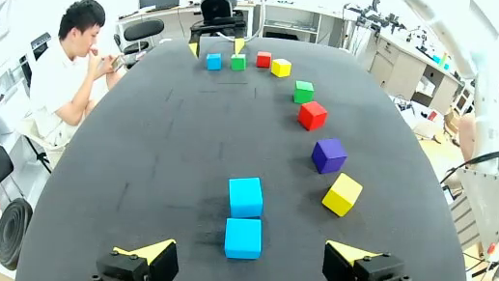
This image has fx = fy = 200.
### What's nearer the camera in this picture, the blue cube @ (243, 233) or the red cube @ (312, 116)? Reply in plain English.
The blue cube is in front.

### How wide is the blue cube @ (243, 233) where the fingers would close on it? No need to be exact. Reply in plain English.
About 3 centimetres, judging by the image.

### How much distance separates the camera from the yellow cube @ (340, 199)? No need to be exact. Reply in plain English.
Close to 20 centimetres.

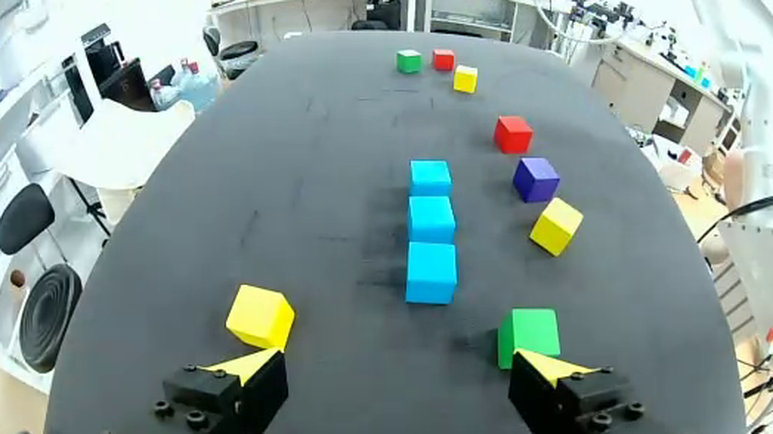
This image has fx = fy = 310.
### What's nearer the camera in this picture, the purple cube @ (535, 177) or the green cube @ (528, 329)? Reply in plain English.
The green cube is in front.

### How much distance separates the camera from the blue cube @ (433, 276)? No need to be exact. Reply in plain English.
Close to 19 centimetres.

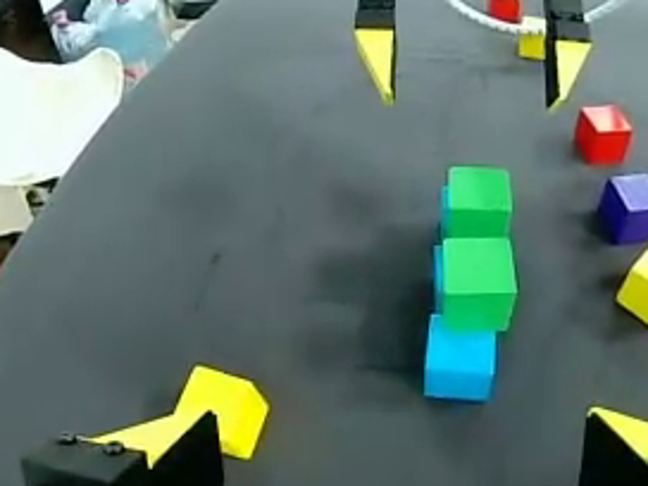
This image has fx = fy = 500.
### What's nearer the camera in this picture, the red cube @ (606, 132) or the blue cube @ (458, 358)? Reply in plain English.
The blue cube is in front.

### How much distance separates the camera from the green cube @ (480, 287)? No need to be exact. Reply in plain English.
Close to 21 centimetres.

